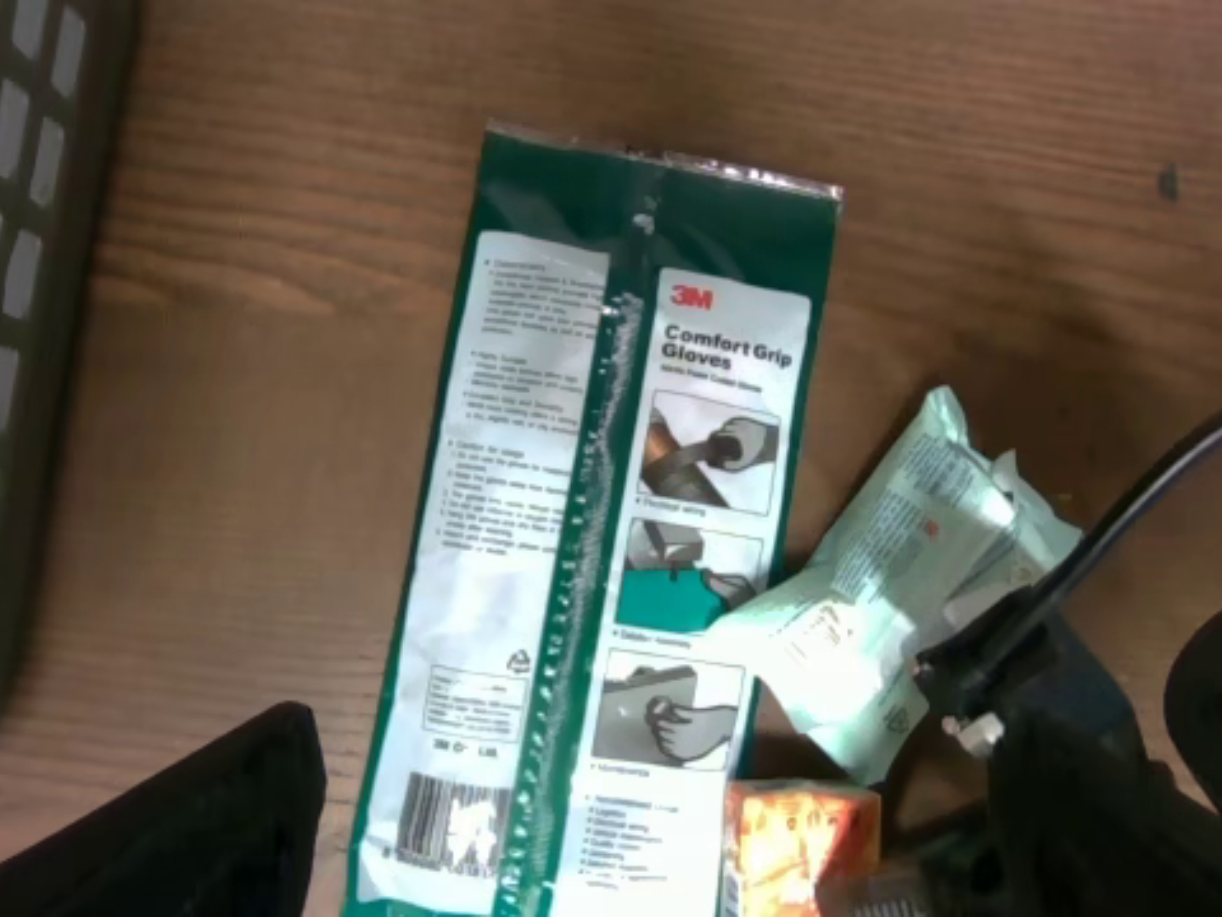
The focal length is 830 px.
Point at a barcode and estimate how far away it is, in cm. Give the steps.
Location: (454, 813)
Endpoints: (399, 818), (500, 834)
Size in the image = sqrt((500 - 399)^2 + (834 - 818)^2) = 102 px
True size: about 3.4 cm
Distance from the camera = focal length * true size / size in the image = 830 * 3.4 / 102 = 27.7 cm
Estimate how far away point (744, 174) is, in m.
0.32
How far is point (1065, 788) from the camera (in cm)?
7.7
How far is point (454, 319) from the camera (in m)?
0.30
